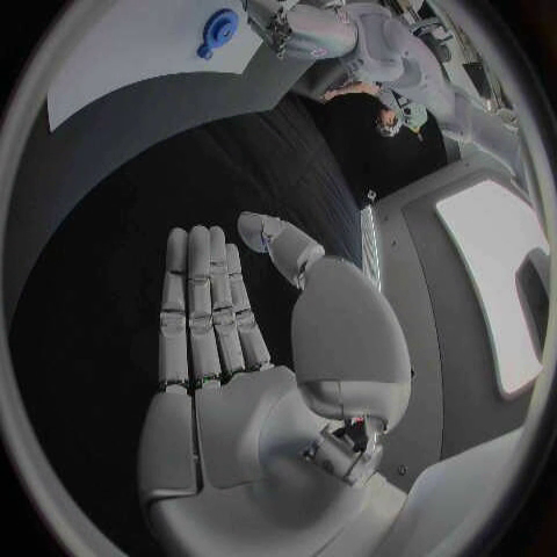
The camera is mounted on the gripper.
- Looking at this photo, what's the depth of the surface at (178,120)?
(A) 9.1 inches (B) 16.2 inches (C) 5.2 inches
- (A)
